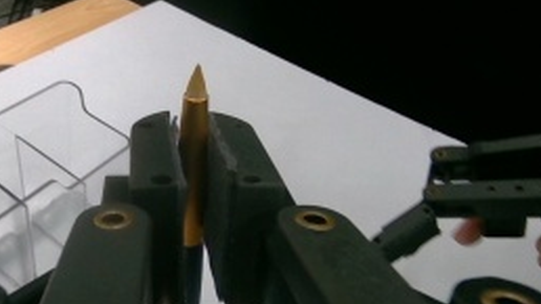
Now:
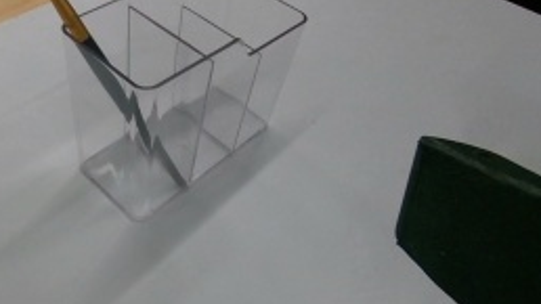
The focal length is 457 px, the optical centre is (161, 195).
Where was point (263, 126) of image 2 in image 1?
hidden
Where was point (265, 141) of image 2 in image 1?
hidden
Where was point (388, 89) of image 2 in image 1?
hidden
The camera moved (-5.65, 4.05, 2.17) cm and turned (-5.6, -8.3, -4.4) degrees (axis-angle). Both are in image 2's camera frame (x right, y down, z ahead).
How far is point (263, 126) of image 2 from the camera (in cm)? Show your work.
Same point in image 1: hidden, so can't triangulate
Depth by eye ≈ 31.5 cm
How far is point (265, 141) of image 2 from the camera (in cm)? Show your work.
Same point in image 1: hidden, so can't triangulate
Depth by eye ≈ 31.4 cm
